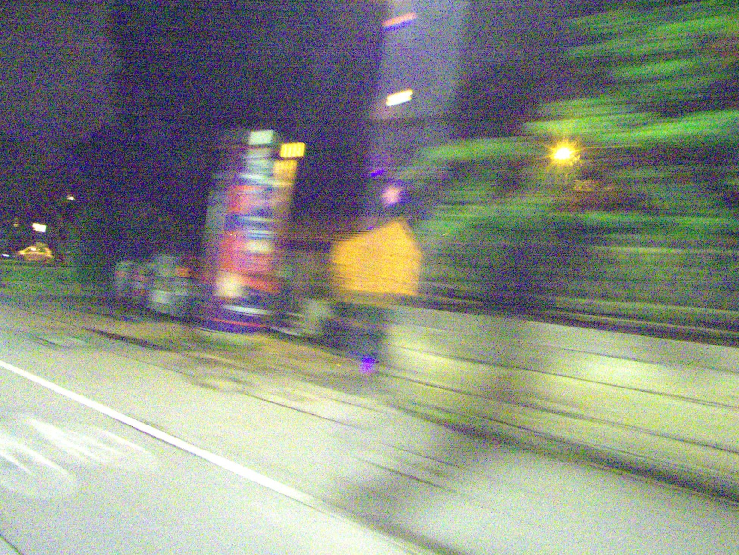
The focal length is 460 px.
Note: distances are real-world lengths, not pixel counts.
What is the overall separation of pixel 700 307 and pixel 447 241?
2.72m

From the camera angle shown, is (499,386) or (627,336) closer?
(627,336)

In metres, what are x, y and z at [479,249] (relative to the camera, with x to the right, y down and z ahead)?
(1.37, -0.34, 5.75)

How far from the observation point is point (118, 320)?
11491 millimetres

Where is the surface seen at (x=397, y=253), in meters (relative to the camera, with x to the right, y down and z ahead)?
(0.18, -0.15, 2.94)

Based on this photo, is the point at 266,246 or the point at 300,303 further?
the point at 300,303

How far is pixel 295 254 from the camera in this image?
14.5 m

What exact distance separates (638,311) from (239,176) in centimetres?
709

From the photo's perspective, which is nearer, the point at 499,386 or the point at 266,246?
the point at 499,386

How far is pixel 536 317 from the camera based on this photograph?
17.0 ft

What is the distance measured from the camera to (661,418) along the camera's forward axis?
14.7ft

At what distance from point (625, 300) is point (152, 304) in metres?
12.6

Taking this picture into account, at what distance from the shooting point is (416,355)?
19.2ft

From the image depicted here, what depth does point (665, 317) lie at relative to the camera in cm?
473

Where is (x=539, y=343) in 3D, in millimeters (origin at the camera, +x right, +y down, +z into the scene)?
(1904, 717, 5147)

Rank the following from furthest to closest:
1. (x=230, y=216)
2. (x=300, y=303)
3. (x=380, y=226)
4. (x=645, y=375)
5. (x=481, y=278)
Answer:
1. (x=380, y=226)
2. (x=300, y=303)
3. (x=230, y=216)
4. (x=481, y=278)
5. (x=645, y=375)

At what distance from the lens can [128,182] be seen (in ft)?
73.0

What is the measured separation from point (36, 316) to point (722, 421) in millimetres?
12512

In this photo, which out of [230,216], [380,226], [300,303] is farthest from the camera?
[380,226]

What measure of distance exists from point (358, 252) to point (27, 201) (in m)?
39.8

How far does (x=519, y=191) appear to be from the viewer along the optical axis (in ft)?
18.9

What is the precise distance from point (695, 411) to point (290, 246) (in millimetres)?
11749

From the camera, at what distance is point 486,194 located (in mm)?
6259
